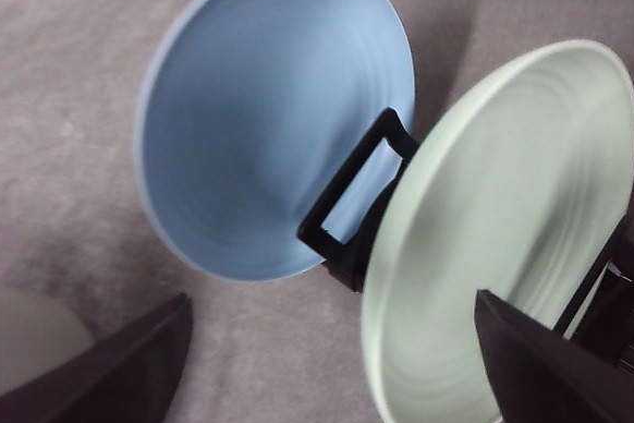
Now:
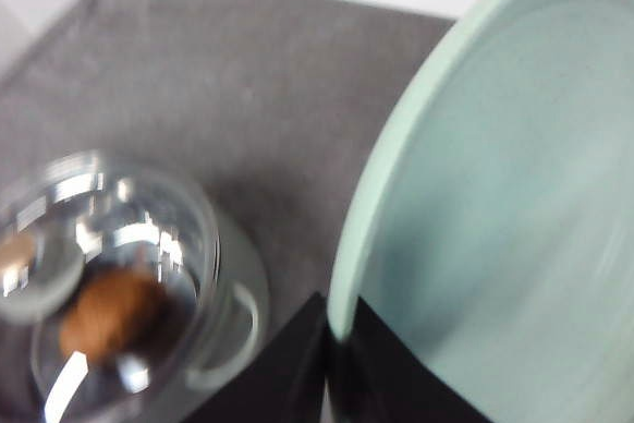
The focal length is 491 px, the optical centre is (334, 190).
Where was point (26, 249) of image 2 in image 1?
out of view
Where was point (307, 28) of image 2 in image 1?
[121, 28]
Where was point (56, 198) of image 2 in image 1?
out of view
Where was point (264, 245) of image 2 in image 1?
[107, 304]
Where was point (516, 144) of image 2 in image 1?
out of view
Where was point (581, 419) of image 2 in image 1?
out of view
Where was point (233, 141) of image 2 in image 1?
[59, 186]
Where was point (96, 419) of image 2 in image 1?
out of view
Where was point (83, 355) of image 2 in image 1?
out of view
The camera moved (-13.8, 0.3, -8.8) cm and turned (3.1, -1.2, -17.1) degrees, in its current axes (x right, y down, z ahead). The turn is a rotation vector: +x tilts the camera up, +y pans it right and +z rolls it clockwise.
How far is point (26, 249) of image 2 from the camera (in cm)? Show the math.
Match in image 1: out of view, so can't triangulate
Depth by eye ~ 33.3 cm
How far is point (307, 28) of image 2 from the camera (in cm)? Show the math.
Match in image 1: (121, 28)
Lens distortion: small
Without the rotation = (121, 28) rotated by (-3.1, 1.2, 17.1) degrees = (188, 6)
Parallax in x = 188 - 307 = -119 px
Pixels from centre = 188 - 334 = -146 px
Depth = (focal length * move right - pixels from centre * move ahead) / parallax = (491 * (-13.8) - (-146) * (-8.8)) / (-119) = (-6775.8 - 1284.8) / (-119) = -8060.6 / (-119) = 67.7 cm
